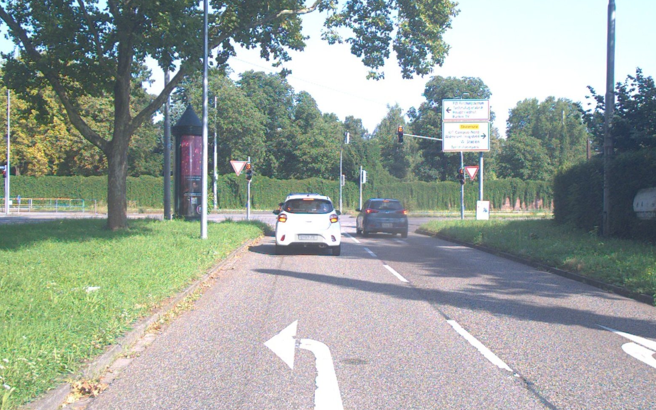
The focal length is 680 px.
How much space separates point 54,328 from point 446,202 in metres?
67.5

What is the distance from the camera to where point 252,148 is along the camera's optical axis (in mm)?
70067

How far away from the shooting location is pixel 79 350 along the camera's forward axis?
584cm

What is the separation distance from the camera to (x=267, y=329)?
7695 millimetres

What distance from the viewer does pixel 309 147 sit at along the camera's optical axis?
72.1 metres

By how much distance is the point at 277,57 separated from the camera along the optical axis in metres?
26.6

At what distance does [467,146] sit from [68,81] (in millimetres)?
18043

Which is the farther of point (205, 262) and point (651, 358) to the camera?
point (205, 262)

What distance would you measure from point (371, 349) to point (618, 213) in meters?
16.8

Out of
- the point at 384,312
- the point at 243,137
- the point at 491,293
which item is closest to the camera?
the point at 384,312

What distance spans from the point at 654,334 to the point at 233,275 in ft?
25.1

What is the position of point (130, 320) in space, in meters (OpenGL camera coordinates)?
(-2.14, -1.19, -7.45)

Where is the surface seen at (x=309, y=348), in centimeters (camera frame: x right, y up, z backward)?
(-18, -137, -682)

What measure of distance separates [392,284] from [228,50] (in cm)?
1510

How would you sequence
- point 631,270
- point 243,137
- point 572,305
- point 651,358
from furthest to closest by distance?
point 243,137, point 631,270, point 572,305, point 651,358

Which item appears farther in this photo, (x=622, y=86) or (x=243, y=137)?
(x=243, y=137)

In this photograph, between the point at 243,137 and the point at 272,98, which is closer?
the point at 243,137

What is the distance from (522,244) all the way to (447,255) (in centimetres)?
197

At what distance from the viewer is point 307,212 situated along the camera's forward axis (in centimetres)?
1729

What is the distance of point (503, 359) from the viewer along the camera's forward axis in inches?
254

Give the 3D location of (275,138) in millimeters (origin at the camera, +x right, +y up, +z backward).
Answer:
(-6084, 7333, -79542)

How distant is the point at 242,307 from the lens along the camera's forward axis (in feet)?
30.3

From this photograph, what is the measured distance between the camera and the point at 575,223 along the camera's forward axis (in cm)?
2360
